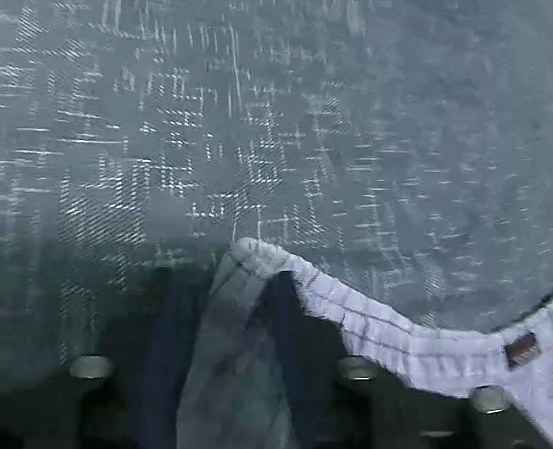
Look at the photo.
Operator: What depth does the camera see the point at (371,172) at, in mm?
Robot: 200
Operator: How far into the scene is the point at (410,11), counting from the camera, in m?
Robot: 0.278
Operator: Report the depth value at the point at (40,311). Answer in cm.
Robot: 11.5
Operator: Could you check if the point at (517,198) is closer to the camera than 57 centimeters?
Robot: yes
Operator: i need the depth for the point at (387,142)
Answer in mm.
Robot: 213
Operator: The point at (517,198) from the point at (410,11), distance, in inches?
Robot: 5.7
